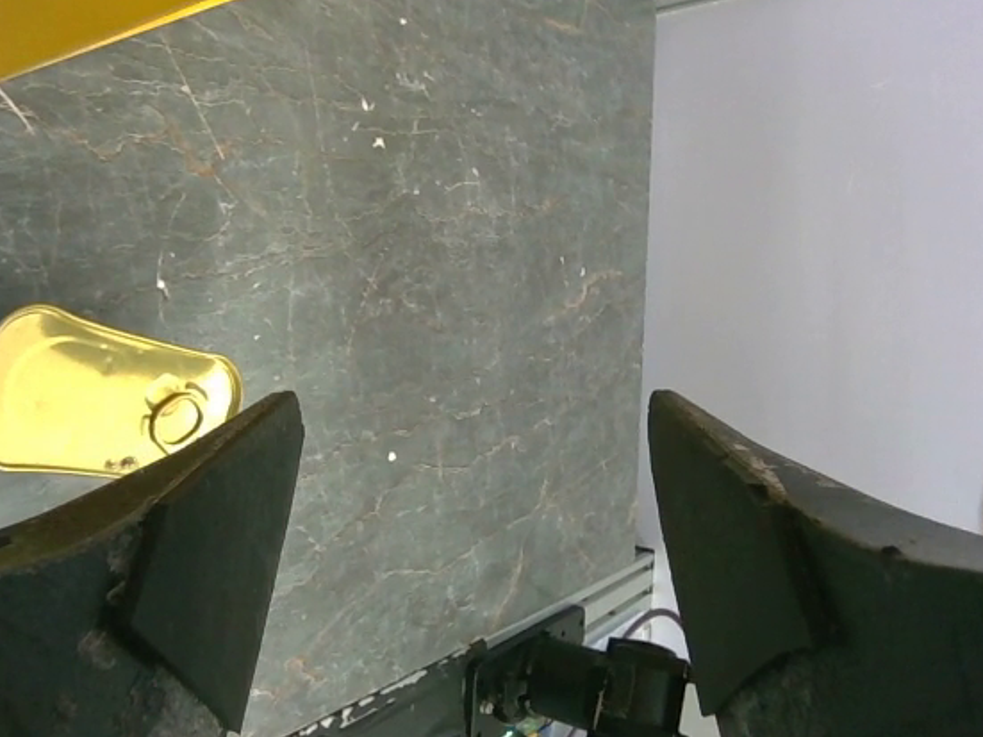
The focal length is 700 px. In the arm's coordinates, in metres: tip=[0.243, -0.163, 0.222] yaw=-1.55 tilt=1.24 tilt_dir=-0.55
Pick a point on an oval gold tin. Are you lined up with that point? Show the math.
Oval gold tin: pixel (75, 395)
Where the gripper would land if it went straight down: (68, 382)
Offset right in the picture ≈ 0.003 m
Offset up in the picture ≈ -0.005 m
Picture right, in the arm's axes = (cos(yaw), sin(yaw)) = (cos(-1.55), sin(-1.55)) = (0.021, -1.000)
Picture up, in the arm's axes = (-sin(yaw), cos(yaw)) = (1.000, 0.021)
Move = offset right × picture right + offset up × picture up = 0.003 × (0.021, -1.000) + (-0.005) × (1.000, 0.021) = (-0.005, -0.003) m
Goal = tip + move = (0.243, -0.163) + (-0.005, -0.003) = (0.238, -0.166) m
Length of the move = √((-0.005)² + (-0.003)²) = 0.006 m
Lined up (within 0.02 m)? 0.006 < 0.02, so yes
